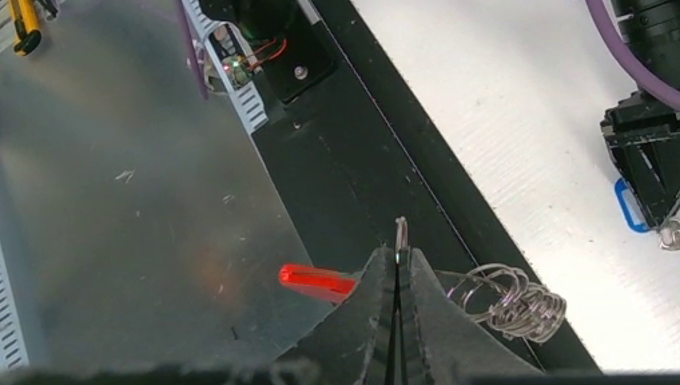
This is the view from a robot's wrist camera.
What's the depth to the surface at (612, 59) (cm)? Roughly is fine. Reply in plain English. Answer: Around 47cm.
The surface at (39, 23) or the surface at (54, 322): which one is farther away from the camera? Reply in plain English. Answer: The surface at (39, 23) sits farther back.
Is the gap between the camera and the surface at (156, 99) smaller than 46cm? Answer: no
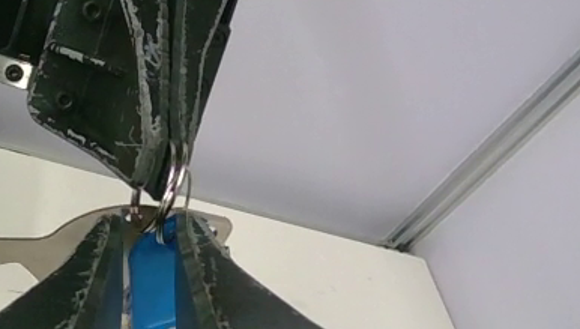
What's the depth to the surface at (564, 248) (cm)? Roughly is fine. Reply in plain English. Answer: Around 91cm.
The surface at (271, 176) or the blue-tagged key at (155, 292): which one is farther away from the camera? Reply in plain English. Answer: The surface at (271, 176) sits farther back.
Is the gap between the camera and the surface at (395, 257) smaller than 170cm? Answer: yes
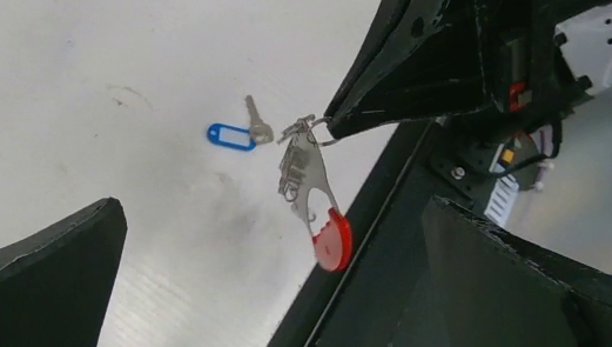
What's the depth to the surface at (352, 338) (cm)? Roughly is fine. Reply in plain English. Answer: Around 47cm.
The surface at (364, 51) or the surface at (92, 282): which one is farther away from the camera? Reply in plain English. Answer: The surface at (364, 51) sits farther back.
Is the gap between the camera and the surface at (146, 214) smaller than 21cm? Answer: no
